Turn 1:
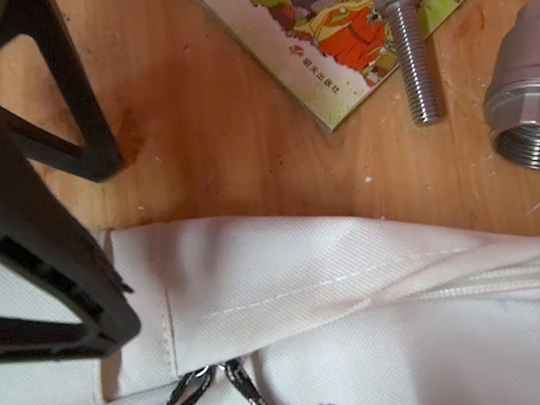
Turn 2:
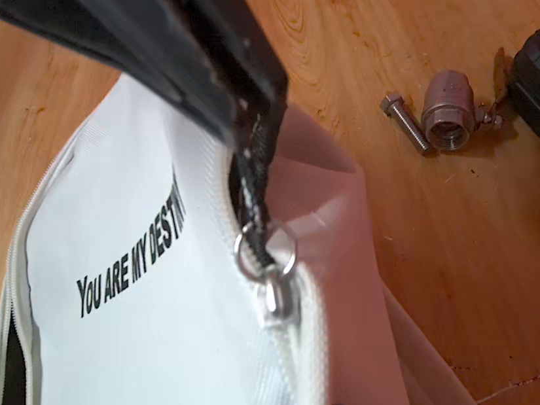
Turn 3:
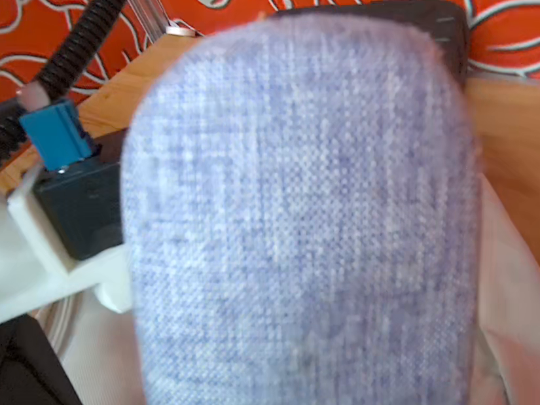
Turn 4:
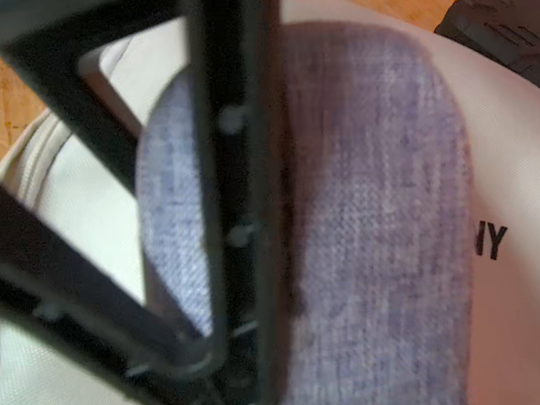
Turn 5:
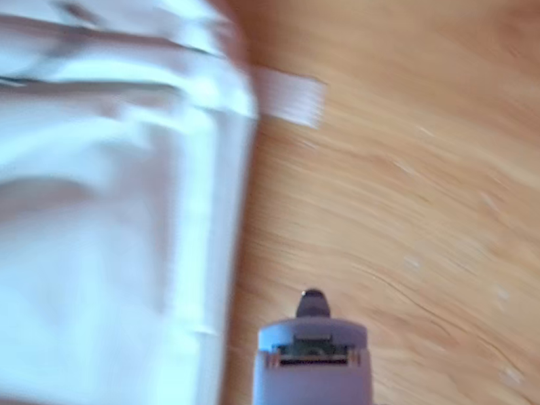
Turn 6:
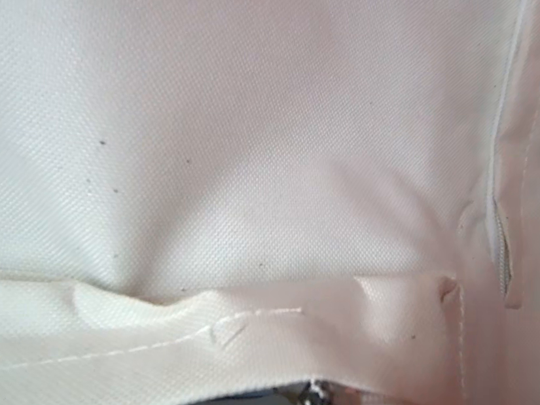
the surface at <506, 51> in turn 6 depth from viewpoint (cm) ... 16.9
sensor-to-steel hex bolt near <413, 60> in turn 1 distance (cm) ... 19.8
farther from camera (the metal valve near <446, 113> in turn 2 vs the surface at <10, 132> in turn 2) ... surface at <10, 132> in turn 2
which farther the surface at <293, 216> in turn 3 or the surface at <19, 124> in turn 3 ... surface at <19, 124> in turn 3
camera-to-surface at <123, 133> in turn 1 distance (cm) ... 20.8
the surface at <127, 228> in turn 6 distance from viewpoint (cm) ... 11.1
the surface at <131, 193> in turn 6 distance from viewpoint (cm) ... 11.0
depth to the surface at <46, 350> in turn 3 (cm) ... 18.9
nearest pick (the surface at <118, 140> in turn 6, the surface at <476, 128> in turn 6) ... surface at <118, 140> in turn 6
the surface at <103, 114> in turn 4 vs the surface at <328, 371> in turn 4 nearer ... surface at <328, 371> in turn 4
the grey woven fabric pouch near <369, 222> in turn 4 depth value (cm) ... 7.0
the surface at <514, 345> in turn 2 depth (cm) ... 30.1
